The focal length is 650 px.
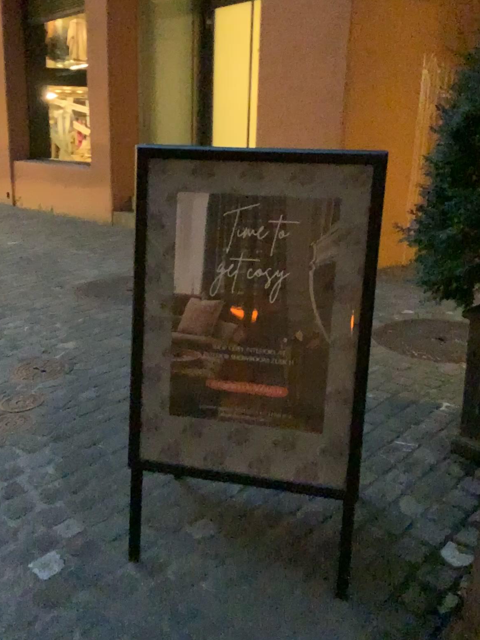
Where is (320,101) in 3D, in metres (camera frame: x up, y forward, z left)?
(1.61, 4.79, -0.59)

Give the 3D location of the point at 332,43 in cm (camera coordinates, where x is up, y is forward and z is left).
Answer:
(198, 465, -66)

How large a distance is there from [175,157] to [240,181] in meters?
0.19

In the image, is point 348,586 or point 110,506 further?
point 110,506

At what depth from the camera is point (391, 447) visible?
2.45 meters

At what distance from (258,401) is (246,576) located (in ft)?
1.61

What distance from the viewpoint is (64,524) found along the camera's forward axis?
199 cm

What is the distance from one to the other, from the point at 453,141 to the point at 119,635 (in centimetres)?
177

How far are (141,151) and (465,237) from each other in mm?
1077

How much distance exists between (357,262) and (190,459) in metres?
0.70

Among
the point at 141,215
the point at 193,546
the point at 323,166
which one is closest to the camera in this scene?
the point at 323,166

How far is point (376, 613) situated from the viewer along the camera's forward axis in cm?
167

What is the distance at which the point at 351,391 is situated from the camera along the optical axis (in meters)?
1.67

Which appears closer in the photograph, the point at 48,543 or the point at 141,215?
the point at 141,215

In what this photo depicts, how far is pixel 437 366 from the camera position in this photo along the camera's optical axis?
3.24 meters

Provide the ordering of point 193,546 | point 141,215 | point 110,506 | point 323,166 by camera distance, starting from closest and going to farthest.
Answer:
point 323,166, point 141,215, point 193,546, point 110,506

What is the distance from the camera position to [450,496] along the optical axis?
85.2 inches

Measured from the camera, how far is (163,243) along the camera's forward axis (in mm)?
1726

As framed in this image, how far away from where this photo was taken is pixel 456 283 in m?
2.21

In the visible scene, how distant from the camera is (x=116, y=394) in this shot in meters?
2.82

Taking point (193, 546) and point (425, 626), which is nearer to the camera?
point (425, 626)

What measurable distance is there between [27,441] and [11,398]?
43cm

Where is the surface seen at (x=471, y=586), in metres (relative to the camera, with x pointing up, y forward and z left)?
(-0.55, 1.36, -0.48)
